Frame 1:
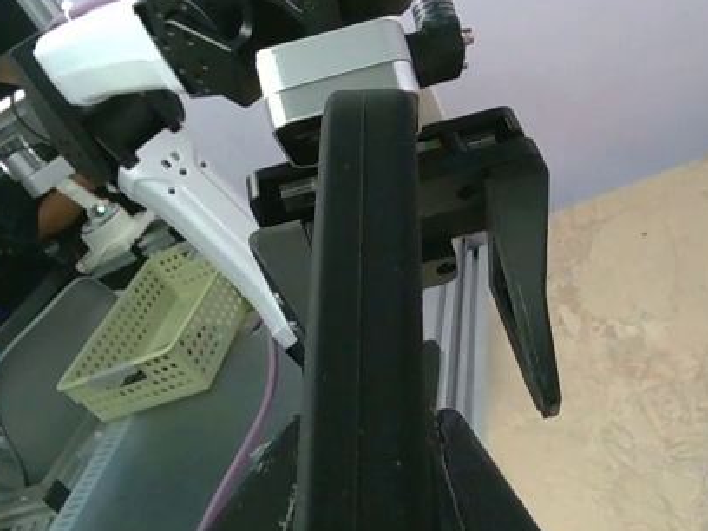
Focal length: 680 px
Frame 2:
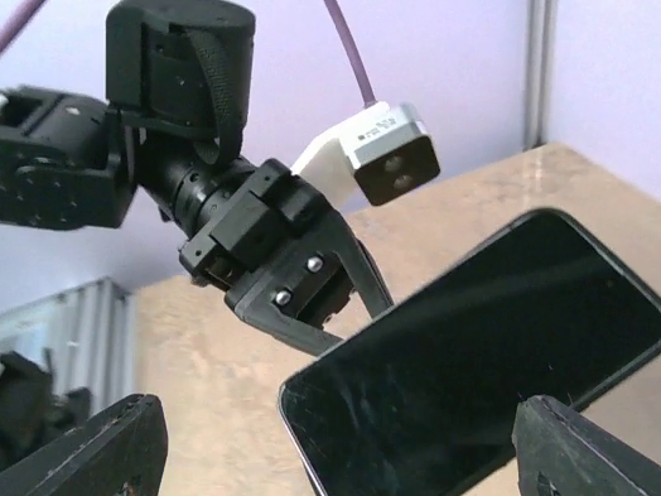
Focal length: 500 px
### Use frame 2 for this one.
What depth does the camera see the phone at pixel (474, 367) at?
19.2 cm

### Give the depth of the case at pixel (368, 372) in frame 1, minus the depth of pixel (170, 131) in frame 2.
-19.7 cm

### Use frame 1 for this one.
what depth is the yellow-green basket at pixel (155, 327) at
104.2 cm

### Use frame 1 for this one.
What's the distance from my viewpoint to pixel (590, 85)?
72.0 cm

